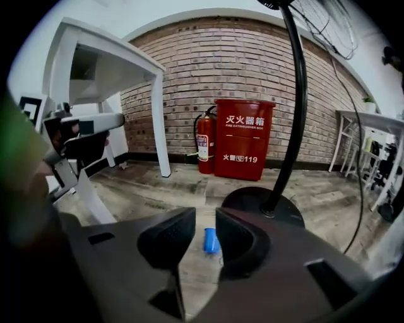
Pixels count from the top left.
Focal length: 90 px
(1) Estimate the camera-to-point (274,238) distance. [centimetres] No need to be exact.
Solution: 4cm
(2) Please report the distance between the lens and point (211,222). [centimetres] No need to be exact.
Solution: 37cm
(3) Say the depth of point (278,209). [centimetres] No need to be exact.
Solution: 34cm
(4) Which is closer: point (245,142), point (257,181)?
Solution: point (245,142)
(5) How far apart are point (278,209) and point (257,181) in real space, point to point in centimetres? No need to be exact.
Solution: 30cm
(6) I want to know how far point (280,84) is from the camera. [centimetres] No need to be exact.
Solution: 52cm
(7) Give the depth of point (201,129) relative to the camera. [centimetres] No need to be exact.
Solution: 62cm
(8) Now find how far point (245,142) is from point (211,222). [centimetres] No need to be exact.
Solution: 47cm
